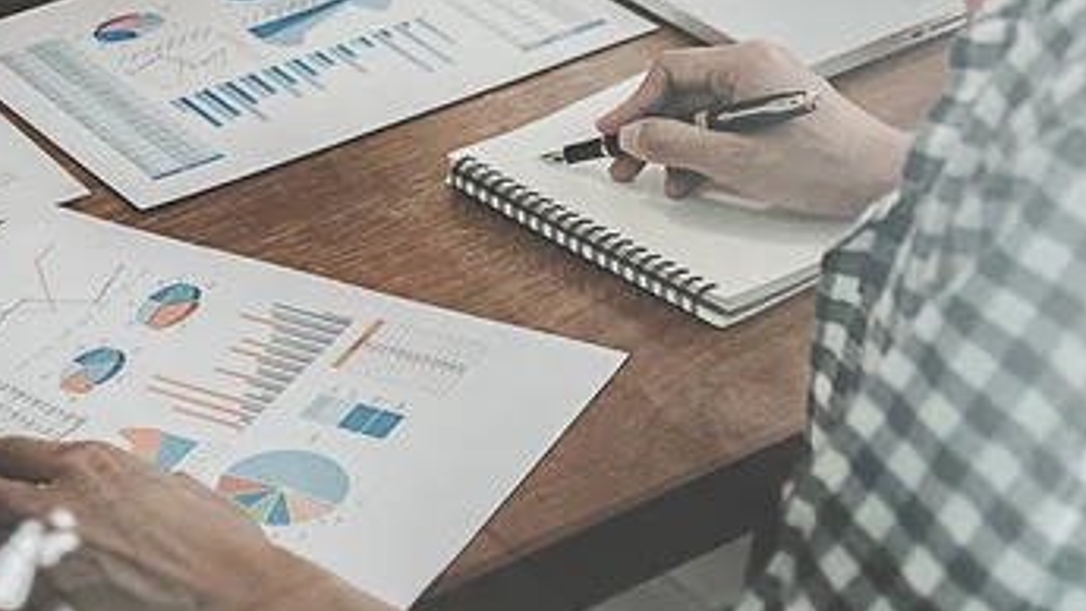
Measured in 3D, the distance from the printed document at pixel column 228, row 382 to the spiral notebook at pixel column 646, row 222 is 0.21 m.
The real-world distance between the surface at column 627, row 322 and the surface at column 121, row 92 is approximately 0.28 m.
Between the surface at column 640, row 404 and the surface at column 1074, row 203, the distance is 0.25 m.
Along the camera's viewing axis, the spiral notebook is 1.38 m out.
